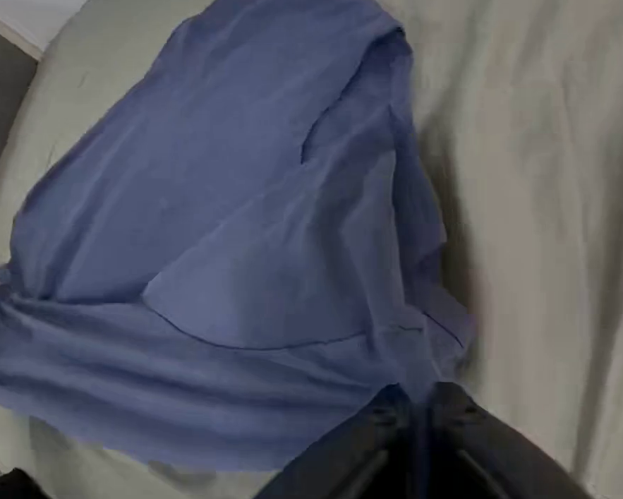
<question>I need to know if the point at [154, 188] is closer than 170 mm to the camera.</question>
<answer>no</answer>
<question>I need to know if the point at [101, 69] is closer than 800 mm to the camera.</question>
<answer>yes</answer>
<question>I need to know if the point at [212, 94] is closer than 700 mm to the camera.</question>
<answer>yes</answer>
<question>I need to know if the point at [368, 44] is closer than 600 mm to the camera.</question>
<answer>yes</answer>
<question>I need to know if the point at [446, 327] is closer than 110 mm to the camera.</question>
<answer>no</answer>
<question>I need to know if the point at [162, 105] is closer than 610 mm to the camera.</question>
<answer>yes</answer>
